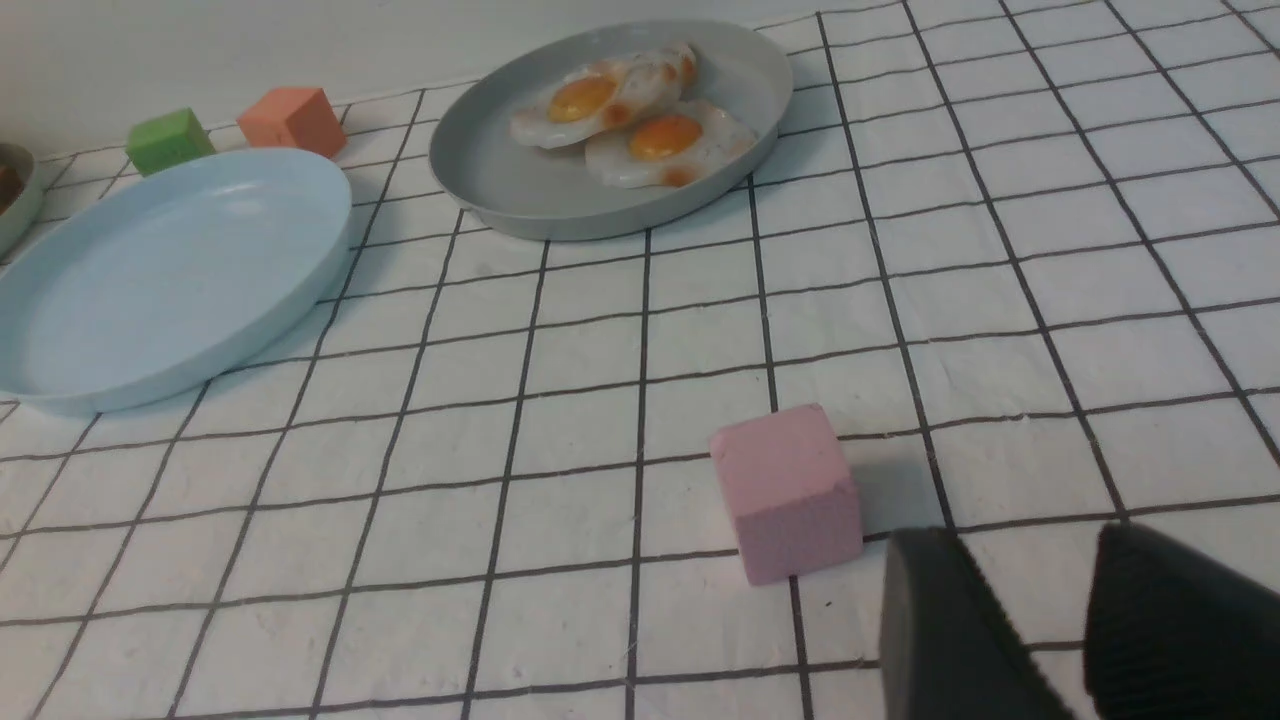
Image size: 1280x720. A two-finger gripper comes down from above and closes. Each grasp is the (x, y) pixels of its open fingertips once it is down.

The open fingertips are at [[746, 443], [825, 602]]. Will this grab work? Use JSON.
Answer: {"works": true}

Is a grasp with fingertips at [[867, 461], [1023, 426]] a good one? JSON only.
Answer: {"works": false, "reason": "misses"}

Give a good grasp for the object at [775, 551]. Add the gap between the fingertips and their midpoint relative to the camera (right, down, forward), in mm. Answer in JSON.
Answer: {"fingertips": [[694, 539], [880, 491]], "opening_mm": 58, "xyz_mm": [39, 42, 274]}

